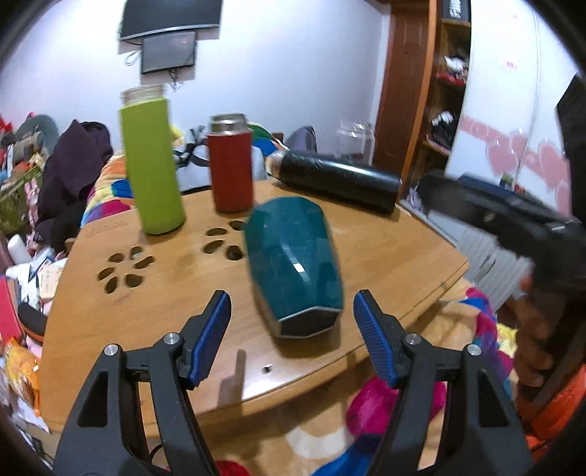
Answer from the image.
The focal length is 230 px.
what is the distance from camera to the surface at column 351, row 118 minus the distance to the surface at column 408, row 201
Report lengths in cm. Return JSON.
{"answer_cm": 57}
How far back is the surface at column 293, row 126 relative to the surface at column 318, row 237, as seen by the camera, in cm? Return JSON.
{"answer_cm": 176}
Estimate how far from the lens the surface at column 301, row 87 is. Report lengths in cm. Return JSON.
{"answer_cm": 169}
